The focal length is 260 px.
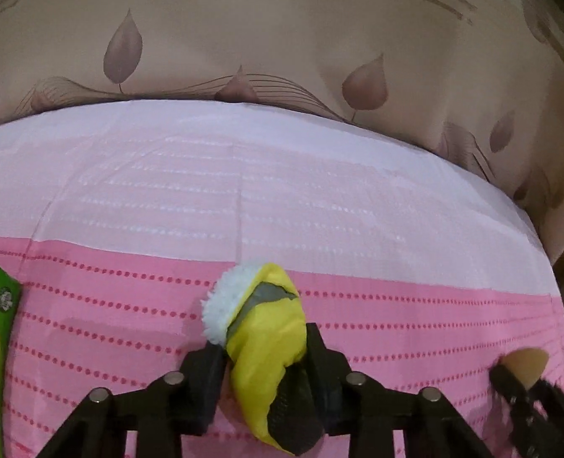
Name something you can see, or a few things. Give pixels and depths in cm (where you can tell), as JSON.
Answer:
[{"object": "small yellow bootie", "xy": [266, 339], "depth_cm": 8.7}, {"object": "pink tablecloth", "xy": [122, 314], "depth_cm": 10.4}, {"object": "beige curtain", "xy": [268, 35]}]

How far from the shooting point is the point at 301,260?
148mm

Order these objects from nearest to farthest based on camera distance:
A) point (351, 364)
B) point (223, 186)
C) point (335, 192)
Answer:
point (351, 364) < point (223, 186) < point (335, 192)

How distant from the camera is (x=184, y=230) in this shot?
0.470ft

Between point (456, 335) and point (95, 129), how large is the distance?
357mm

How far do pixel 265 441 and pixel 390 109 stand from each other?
1.028ft

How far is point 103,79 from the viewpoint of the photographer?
206mm

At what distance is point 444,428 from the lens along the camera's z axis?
0.045 metres

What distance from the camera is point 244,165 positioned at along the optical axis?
0.189 metres

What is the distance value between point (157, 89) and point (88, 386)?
0.280 metres

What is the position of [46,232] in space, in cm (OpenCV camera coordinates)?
(-15.6, -0.3, 11.8)

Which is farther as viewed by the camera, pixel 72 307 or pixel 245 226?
pixel 245 226

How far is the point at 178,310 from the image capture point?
11.4 cm

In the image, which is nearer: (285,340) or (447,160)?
(285,340)

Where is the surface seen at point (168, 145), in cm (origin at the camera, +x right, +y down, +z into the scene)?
(-9.1, -7.1, 18.9)

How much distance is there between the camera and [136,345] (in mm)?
97

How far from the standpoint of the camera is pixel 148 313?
10.8cm

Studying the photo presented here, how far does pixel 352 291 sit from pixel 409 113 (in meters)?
0.233
